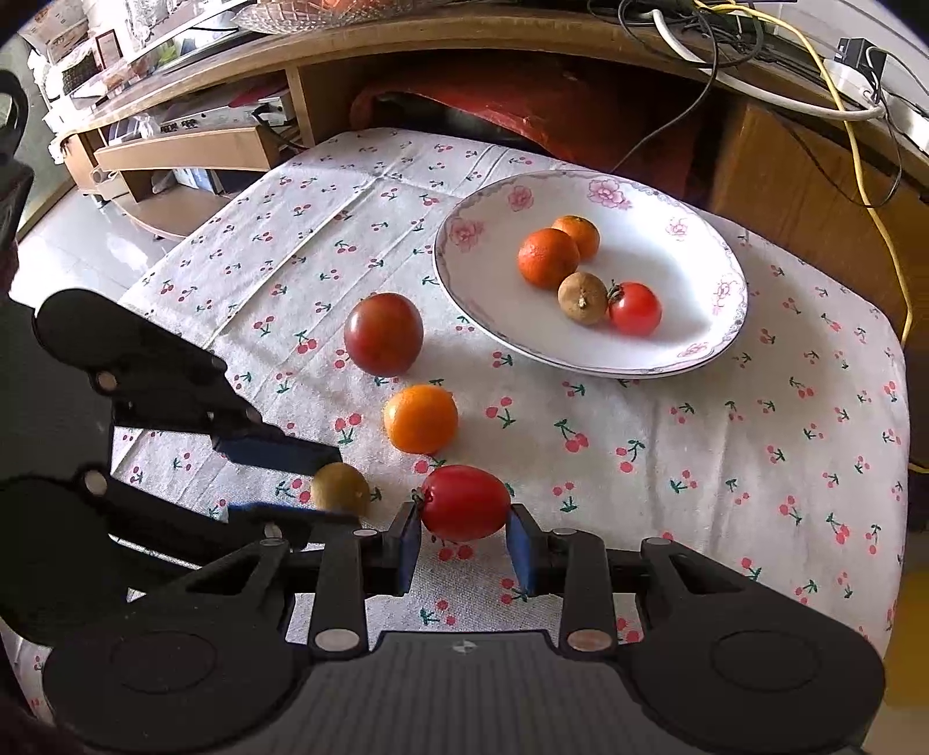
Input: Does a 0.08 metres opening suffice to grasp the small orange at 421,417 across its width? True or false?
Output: True
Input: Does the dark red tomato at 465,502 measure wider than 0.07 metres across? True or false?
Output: False
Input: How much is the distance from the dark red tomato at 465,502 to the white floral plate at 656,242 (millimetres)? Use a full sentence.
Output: A string stretched from the dark red tomato at 465,502 to the white floral plate at 656,242 would measure 225 millimetres.
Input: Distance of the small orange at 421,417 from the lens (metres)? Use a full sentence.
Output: Relative to the camera, the small orange at 421,417 sits at a depth of 0.185 metres.
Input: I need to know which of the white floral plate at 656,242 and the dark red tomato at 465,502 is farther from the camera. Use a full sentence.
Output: Of the white floral plate at 656,242 and the dark red tomato at 465,502, the more remote from the camera is the white floral plate.
